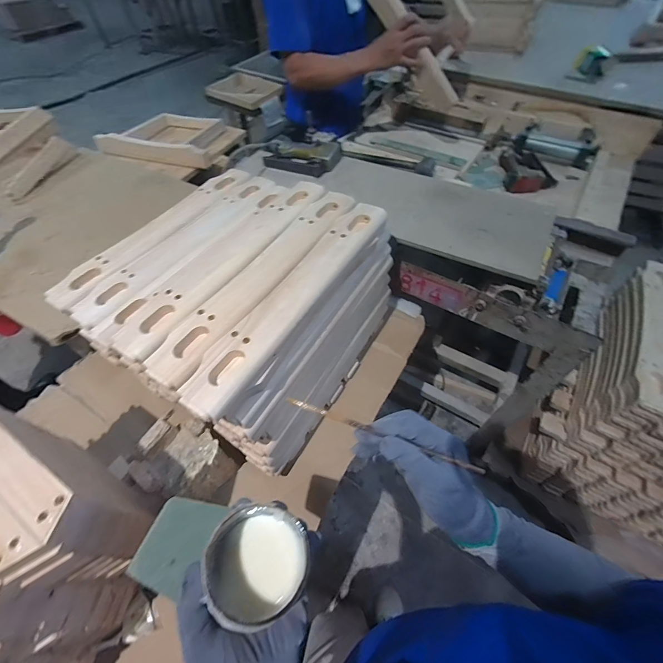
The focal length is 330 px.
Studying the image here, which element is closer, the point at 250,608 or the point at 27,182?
the point at 250,608

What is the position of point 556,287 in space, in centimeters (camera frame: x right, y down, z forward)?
(58.1, -11.4, 84.7)

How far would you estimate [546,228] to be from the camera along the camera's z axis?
78.2 cm

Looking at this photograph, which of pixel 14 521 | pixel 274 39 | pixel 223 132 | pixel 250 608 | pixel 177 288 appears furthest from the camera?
pixel 223 132

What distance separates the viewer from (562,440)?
1003 mm

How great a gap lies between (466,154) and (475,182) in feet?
0.598

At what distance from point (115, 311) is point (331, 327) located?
14.85 inches

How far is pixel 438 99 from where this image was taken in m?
1.111

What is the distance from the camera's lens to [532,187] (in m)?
1.090

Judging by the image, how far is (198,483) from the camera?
57.9 cm

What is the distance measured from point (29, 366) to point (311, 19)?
2.179 metres

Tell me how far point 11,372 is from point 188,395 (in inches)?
85.00

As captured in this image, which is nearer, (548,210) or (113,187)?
(548,210)

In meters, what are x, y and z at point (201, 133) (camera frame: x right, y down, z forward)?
(-0.601, -0.914, 1.512)

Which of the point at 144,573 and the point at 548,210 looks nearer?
the point at 144,573

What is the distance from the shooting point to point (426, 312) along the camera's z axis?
1503mm

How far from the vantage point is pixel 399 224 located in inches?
31.63

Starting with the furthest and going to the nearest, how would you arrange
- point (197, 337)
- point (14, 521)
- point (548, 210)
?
point (548, 210)
point (197, 337)
point (14, 521)

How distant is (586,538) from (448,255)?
1191 millimetres

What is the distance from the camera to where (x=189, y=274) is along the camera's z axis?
1.858ft

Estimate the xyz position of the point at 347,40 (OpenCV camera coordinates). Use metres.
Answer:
(0.060, -1.060, 1.194)

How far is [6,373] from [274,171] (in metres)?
2.001

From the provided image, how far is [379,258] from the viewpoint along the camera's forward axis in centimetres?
70.1
